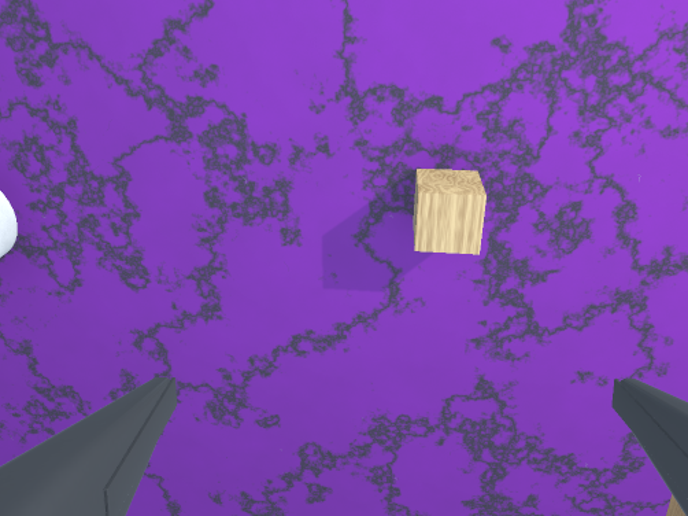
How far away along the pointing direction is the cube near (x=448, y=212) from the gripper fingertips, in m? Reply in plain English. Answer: Depth-wise, along the approach, the cube near (x=448, y=212) lies in front of the fingers by 0.203 m.
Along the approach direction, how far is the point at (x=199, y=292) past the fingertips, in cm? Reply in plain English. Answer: Along where the gripper points, the separation between its tips and the point at (x=199, y=292) is 27.9 cm.
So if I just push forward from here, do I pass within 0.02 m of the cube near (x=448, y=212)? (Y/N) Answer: N
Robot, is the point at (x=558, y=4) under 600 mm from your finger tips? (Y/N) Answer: Y
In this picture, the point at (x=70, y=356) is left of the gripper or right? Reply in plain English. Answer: To reach the point at (x=70, y=356), the hand has to go left.
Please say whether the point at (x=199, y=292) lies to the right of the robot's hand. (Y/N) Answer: N
